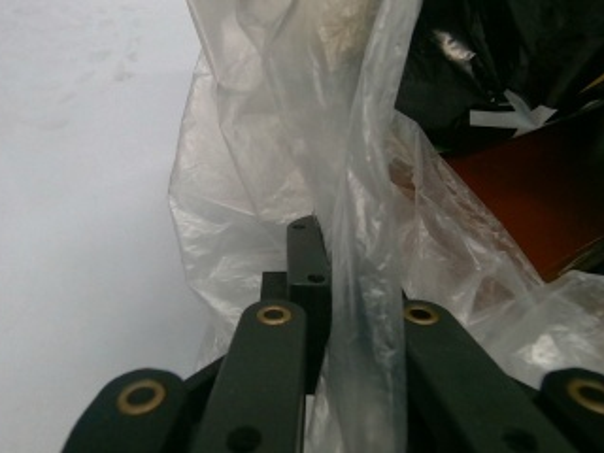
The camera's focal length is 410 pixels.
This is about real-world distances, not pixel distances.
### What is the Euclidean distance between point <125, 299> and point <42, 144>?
0.106 m

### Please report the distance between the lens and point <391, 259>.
0.081 m

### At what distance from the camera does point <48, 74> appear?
0.238 m

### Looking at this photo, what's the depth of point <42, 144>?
0.201 m

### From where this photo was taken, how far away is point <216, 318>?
0.144 m

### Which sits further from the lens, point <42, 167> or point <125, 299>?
Point <42, 167>

